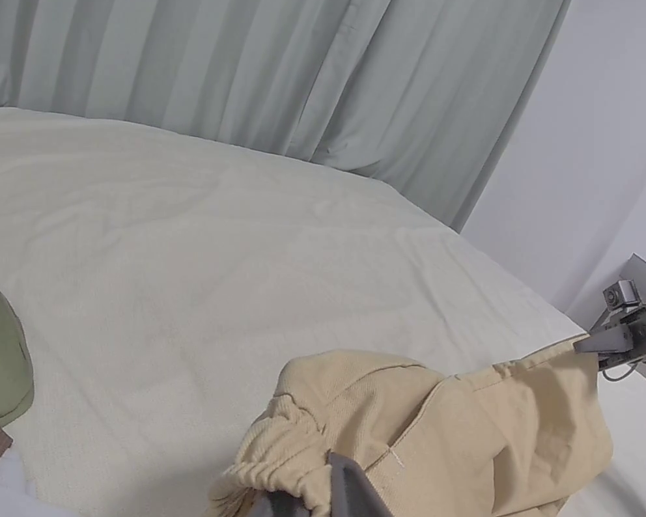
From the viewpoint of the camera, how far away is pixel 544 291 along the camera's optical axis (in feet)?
6.31

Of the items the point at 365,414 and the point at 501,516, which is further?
the point at 501,516

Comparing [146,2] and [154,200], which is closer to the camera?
[154,200]

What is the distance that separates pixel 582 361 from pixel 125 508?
45.2 centimetres

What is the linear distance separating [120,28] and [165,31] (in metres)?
0.14

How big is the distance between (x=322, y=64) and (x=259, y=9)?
1.016 feet

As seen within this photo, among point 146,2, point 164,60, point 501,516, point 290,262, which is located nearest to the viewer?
point 501,516

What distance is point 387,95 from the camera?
138.4cm

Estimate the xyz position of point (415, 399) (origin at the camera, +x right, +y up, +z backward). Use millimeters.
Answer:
(37, -56, -125)

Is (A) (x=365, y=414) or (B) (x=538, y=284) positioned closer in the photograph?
(A) (x=365, y=414)

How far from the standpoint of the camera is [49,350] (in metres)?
0.23

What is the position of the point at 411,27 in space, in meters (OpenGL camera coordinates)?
(0.372, 0.969, -1.241)

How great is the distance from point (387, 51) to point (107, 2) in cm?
103.2

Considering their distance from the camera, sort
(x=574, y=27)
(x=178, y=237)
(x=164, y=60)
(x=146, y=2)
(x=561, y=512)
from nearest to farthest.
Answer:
(x=561, y=512) → (x=178, y=237) → (x=146, y=2) → (x=164, y=60) → (x=574, y=27)

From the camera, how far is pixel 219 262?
445 mm

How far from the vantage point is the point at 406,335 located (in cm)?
46.4

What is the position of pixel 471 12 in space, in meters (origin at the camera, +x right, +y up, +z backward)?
(0.693, 1.162, -1.318)

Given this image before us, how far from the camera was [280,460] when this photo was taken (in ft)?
0.23

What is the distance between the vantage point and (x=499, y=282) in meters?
0.93

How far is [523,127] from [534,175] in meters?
0.31

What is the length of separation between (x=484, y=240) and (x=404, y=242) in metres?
1.49

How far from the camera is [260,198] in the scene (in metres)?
0.74

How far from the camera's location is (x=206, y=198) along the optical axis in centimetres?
62.1
